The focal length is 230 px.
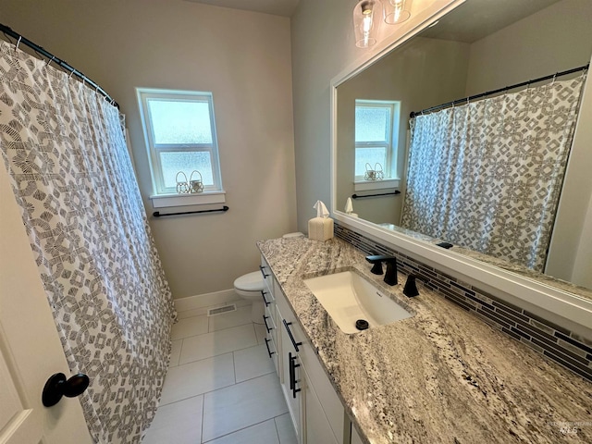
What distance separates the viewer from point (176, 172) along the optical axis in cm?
221

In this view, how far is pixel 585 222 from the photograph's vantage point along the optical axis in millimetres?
571

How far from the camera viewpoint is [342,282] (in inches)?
48.6

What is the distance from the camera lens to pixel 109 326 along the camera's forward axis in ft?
3.72

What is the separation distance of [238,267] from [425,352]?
2.10m

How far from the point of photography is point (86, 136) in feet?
4.00

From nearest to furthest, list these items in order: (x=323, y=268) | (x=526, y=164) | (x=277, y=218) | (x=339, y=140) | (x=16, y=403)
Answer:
(x=16, y=403) < (x=526, y=164) < (x=323, y=268) < (x=339, y=140) < (x=277, y=218)

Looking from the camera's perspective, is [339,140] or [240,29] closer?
[339,140]

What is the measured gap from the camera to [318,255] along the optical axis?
1.43 meters

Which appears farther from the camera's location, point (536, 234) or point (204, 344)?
point (204, 344)

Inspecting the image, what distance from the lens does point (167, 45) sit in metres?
1.91

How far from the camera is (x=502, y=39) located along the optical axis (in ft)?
2.27

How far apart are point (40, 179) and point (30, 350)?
694mm

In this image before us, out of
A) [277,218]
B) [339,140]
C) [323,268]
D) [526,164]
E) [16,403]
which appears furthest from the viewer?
[277,218]

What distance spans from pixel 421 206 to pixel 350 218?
520 millimetres

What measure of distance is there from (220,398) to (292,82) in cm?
262

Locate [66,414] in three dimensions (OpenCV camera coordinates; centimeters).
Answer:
(-57, 47, 58)

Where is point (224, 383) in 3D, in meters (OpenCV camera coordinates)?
(-0.49, 1.11, 1.61)

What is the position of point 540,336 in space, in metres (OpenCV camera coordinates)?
(0.67, 0.31, 0.64)

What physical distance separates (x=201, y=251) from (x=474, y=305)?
2216 millimetres

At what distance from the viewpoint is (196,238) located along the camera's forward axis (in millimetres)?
2324

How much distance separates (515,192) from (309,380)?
3.02ft

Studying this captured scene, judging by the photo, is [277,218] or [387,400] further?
[277,218]
